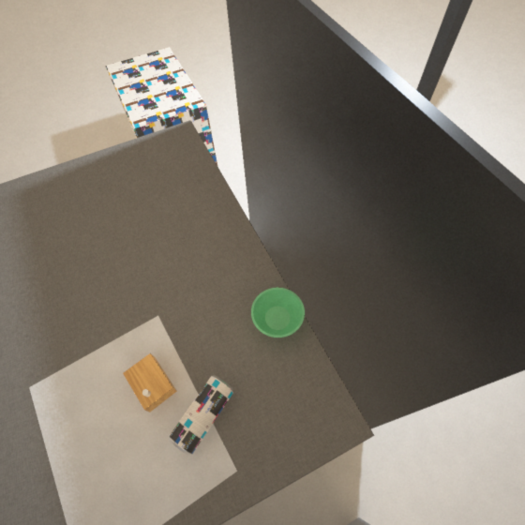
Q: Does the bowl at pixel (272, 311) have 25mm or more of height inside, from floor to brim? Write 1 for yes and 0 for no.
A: 1
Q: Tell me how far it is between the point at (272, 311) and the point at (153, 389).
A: about 285mm
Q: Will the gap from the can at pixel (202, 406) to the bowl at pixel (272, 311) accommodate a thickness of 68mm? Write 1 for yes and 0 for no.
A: 1
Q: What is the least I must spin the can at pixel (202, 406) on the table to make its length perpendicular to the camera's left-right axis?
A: about 37°
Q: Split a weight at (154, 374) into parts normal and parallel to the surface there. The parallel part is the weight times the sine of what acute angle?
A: about 0°
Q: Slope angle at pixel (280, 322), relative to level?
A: about 0°
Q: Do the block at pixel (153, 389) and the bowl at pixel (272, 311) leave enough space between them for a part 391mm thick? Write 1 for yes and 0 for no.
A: 0
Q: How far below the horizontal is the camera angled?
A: about 60°
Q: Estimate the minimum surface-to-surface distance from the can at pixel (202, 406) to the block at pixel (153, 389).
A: about 47mm
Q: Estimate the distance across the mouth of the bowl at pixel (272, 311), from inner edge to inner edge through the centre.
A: about 102mm
